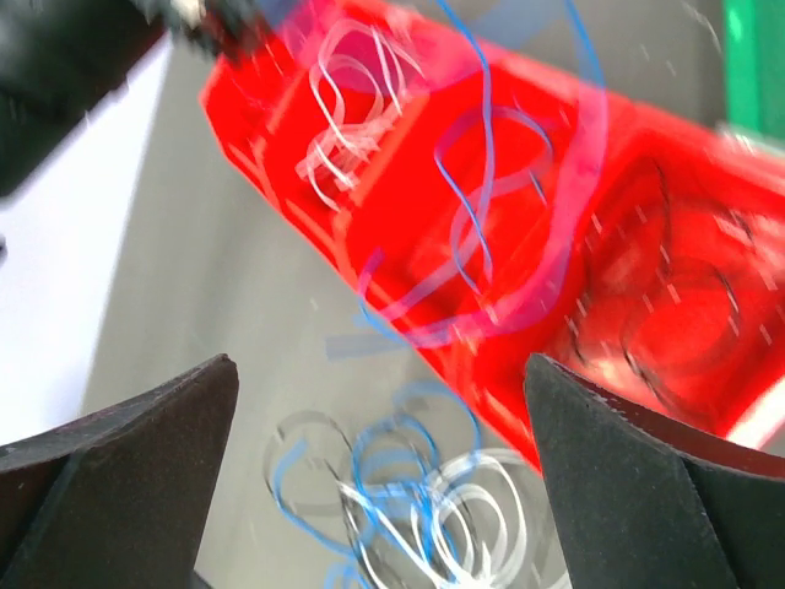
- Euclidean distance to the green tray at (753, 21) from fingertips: 23.0cm
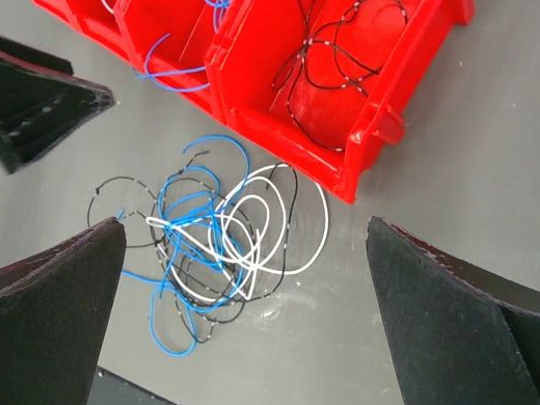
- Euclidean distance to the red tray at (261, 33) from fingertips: 18.2cm
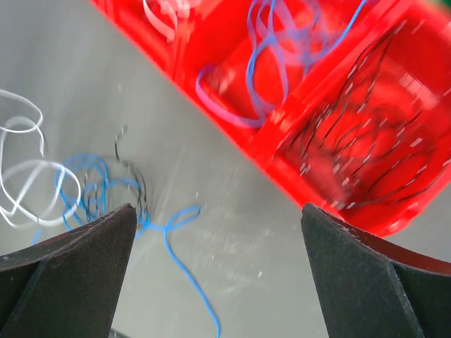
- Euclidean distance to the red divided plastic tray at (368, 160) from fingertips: 19.9cm
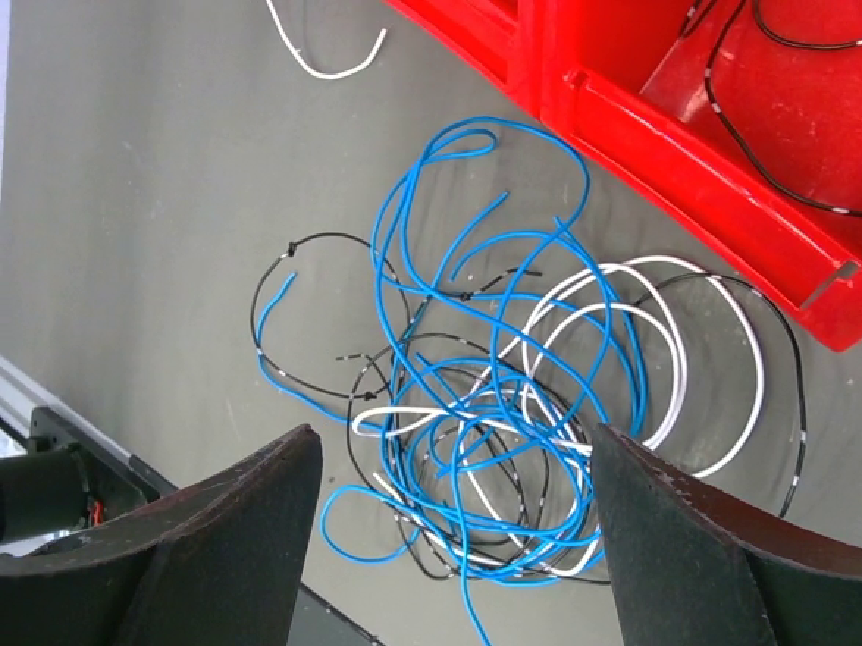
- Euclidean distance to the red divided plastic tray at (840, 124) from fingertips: 15.1cm
